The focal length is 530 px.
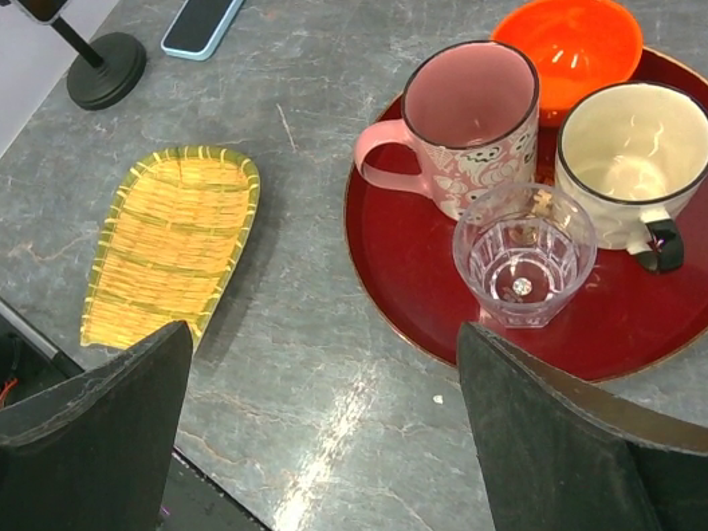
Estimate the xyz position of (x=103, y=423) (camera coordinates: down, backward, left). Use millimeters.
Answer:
(28, -90, 44)

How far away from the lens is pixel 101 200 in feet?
1.893

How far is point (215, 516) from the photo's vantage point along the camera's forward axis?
41.1 centimetres

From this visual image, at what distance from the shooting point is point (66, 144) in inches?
24.80

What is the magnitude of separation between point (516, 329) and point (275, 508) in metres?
0.230

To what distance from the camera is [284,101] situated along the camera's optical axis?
21.63 inches

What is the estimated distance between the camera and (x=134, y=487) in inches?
4.10

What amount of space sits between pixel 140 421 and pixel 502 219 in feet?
1.042

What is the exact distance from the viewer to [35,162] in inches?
24.99

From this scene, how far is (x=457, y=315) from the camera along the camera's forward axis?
41.0cm

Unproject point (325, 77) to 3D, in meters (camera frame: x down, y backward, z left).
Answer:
(-0.197, -0.545, 0.030)

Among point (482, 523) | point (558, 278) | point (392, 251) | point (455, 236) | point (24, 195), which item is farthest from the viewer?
point (24, 195)

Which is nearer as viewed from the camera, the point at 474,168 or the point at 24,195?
the point at 474,168

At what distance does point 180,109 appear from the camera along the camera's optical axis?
1.942ft

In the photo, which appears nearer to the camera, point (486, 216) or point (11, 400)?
point (486, 216)

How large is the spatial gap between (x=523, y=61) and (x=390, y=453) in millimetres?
288

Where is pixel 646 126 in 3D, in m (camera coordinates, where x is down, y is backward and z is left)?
(-0.093, -0.356, -0.196)

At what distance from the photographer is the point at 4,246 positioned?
0.598 meters

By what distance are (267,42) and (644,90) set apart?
40.4 centimetres

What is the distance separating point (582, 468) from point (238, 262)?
440 millimetres

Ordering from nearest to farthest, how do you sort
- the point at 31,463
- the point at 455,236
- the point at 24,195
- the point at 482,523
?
the point at 31,463 → the point at 455,236 → the point at 482,523 → the point at 24,195

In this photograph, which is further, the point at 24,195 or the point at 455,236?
the point at 24,195

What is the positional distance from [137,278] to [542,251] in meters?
0.368
